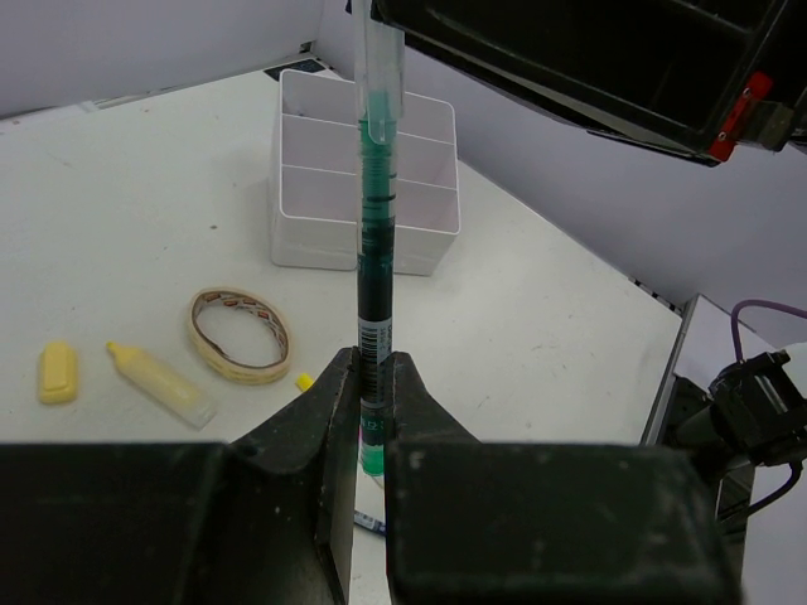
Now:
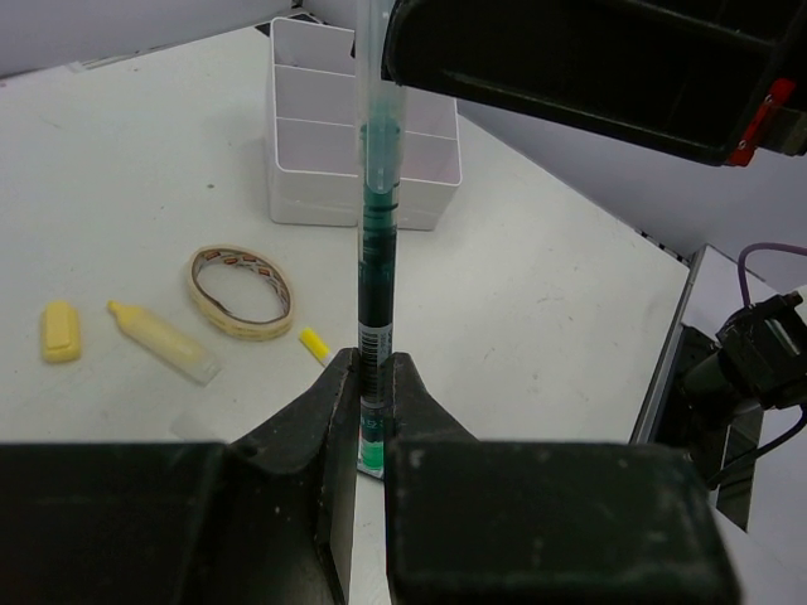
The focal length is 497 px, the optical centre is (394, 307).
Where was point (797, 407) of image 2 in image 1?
[787, 466]
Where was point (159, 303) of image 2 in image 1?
[158, 344]
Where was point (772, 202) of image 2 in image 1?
[761, 256]
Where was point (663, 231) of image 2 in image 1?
[656, 279]
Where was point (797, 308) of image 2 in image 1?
[784, 366]
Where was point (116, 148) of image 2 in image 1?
[123, 187]
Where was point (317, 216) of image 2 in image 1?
[317, 260]
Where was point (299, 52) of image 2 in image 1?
[306, 101]
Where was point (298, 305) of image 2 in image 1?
[295, 350]
